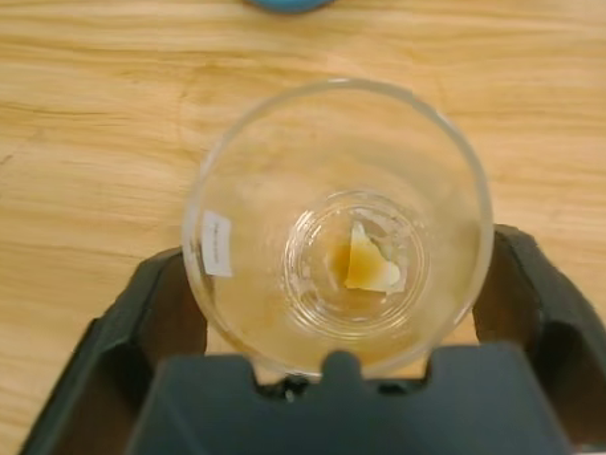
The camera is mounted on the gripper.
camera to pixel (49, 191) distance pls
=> 21.6cm
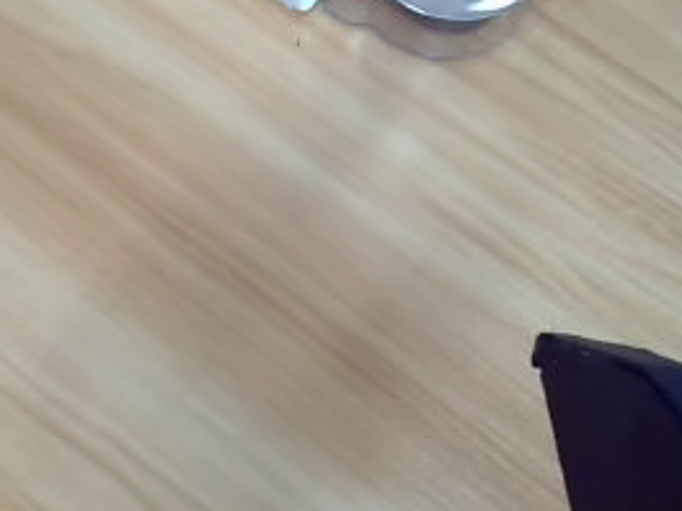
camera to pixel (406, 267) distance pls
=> 28.7cm
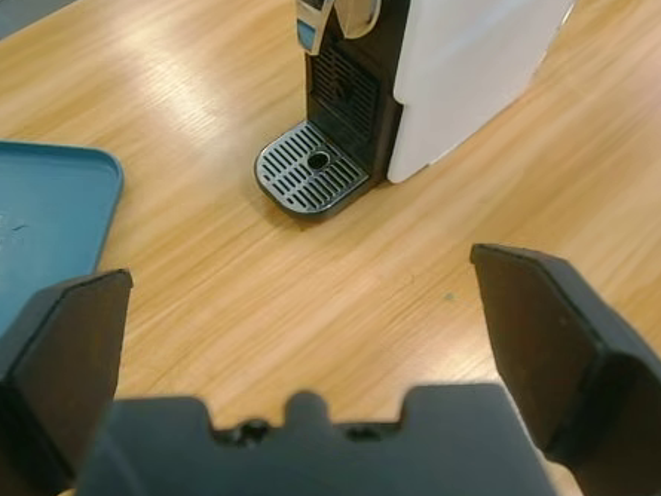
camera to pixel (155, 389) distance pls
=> 31.4cm
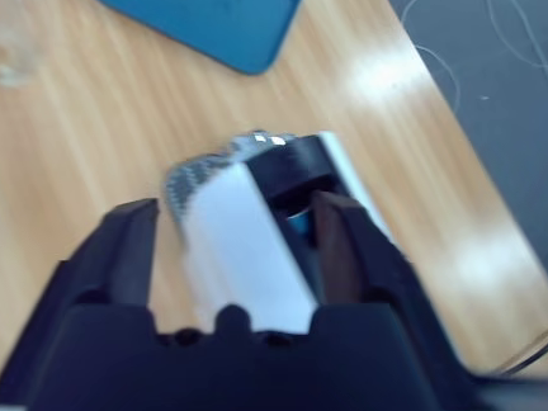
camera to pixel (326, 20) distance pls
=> 52.1cm
